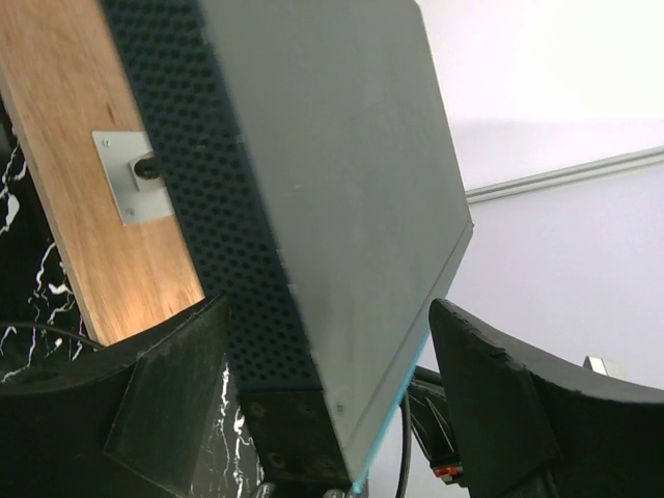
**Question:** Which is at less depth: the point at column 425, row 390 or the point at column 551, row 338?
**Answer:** point at column 425, row 390

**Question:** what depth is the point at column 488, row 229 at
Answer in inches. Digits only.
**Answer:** 38.8

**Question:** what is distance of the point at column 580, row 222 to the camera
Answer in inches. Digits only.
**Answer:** 35.2

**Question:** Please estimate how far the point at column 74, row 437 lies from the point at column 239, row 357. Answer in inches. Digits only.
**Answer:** 4.0

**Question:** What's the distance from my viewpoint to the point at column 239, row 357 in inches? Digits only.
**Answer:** 6.3

